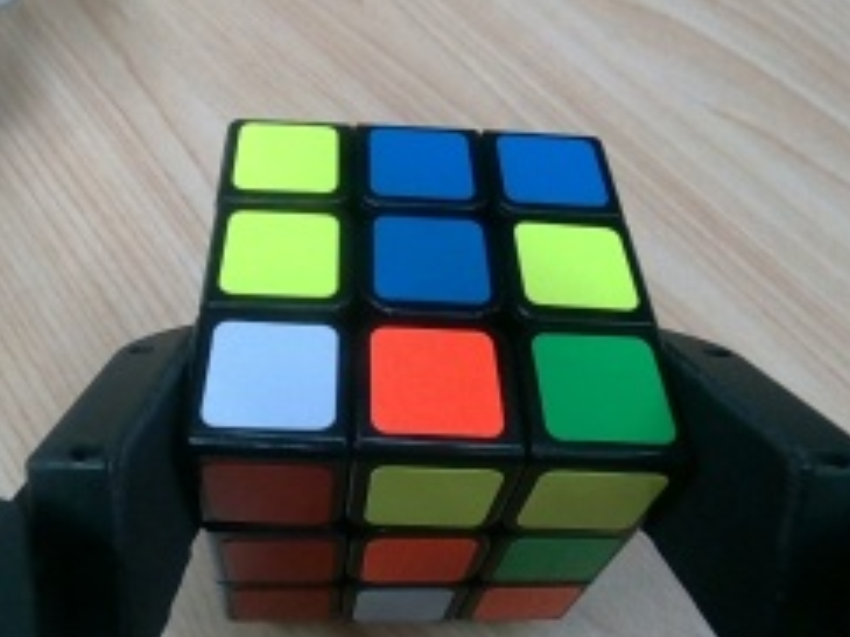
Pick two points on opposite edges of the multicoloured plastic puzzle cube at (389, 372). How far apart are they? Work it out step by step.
True size ≈ 5.0 cm
Opposite edges: (194, 372), (662, 372)
Apparent size = 662 - 194 = 468 px
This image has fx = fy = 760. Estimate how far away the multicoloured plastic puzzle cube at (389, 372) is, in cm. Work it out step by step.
Distance from the camera = focal length · true size / apparent size = 760 · 5.0 / 468 = 8.1 cm
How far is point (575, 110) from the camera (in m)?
0.190
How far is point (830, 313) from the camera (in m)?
0.167
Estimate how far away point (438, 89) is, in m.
0.192
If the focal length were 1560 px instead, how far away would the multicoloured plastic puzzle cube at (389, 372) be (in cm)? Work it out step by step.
Distance from the camera = focal length · true size / apparent size = 1560 · 5.0 / 468 = 16.7 cm
